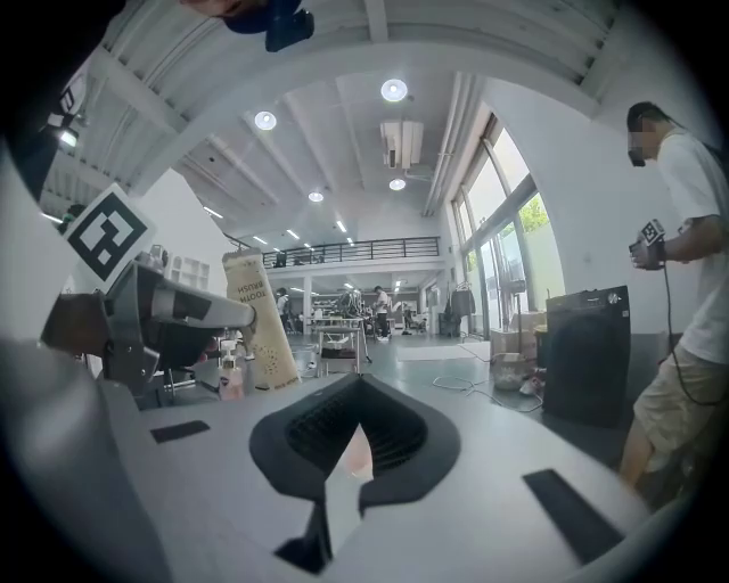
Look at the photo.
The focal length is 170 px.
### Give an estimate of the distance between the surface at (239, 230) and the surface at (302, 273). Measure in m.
Just about 4.36m.

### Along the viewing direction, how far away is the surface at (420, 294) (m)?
Its depth is about 6.99m.

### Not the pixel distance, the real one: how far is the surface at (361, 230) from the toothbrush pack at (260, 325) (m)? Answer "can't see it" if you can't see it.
Estimated: 6.76m.

